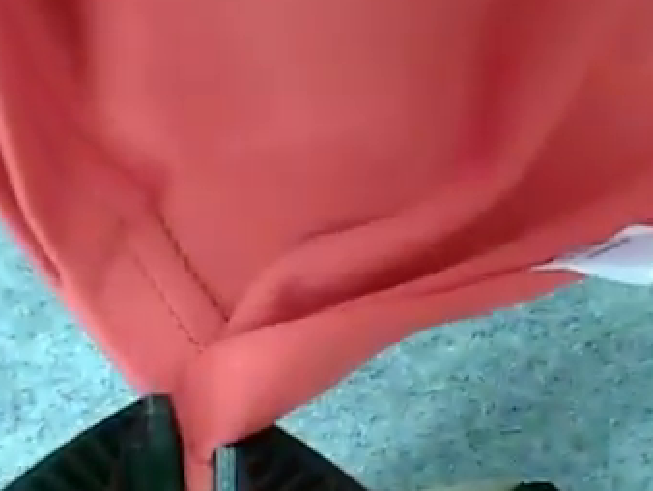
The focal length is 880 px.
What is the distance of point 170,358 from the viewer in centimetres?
13.6

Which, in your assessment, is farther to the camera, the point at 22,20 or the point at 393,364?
the point at 393,364

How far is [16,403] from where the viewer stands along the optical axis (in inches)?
6.22

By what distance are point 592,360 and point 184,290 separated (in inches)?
3.65

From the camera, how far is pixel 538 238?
148 mm

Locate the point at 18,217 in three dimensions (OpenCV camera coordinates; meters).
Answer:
(-0.044, -0.004, 0.123)

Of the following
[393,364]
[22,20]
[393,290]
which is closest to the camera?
[22,20]

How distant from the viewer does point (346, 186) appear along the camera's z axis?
134 millimetres

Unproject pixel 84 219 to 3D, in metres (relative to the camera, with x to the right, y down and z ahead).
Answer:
(-0.035, -0.004, 0.126)

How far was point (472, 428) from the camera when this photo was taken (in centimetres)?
19.0

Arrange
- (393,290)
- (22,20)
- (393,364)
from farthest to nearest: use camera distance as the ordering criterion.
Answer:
1. (393,364)
2. (393,290)
3. (22,20)

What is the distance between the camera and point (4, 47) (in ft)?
0.355

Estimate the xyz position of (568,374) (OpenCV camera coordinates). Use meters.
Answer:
(0.049, 0.026, 0.187)

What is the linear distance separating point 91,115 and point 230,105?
0.064 ft

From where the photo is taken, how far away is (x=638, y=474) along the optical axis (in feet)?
0.689

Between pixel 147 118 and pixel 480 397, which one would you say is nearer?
pixel 147 118

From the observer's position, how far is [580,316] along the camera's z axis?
0.584ft

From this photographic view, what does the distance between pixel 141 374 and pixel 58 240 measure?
2.6 centimetres

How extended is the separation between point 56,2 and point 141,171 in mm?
27

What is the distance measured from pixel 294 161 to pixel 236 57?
0.019 m

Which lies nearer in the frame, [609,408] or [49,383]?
[49,383]

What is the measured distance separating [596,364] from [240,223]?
9.0cm

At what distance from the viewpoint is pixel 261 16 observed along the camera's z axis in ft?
0.380
